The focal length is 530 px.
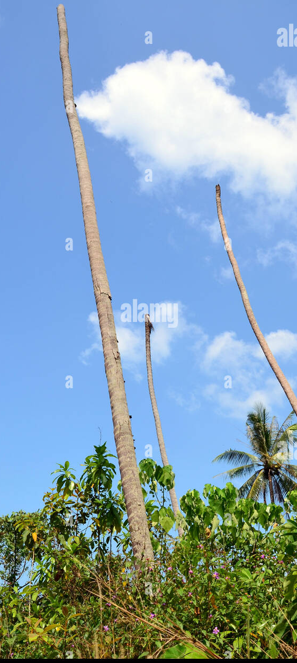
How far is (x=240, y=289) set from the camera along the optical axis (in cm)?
1639

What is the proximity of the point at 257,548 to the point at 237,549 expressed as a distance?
0.27 m

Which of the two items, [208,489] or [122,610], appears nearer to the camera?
[122,610]

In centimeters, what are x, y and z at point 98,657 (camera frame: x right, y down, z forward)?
(-34, 223, 361)

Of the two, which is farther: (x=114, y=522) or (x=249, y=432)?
(x=249, y=432)

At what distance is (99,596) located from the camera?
4402 millimetres

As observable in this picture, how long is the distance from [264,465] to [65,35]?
24664 millimetres

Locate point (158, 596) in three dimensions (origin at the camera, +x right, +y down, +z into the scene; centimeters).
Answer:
(9, 239, 476)

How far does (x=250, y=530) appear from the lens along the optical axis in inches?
259

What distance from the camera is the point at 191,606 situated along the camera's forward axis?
14.2 ft

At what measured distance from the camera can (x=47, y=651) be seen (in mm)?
4454

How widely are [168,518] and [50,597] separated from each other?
1.65 meters

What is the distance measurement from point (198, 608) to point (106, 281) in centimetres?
474

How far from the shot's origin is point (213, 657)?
337 centimetres

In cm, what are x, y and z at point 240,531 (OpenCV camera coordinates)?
(114, 248, 653)

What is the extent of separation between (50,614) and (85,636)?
1424 mm

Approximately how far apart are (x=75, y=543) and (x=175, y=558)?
1.91 meters

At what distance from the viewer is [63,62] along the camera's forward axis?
10.6m

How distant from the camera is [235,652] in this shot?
3.83 metres

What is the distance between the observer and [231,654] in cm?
375
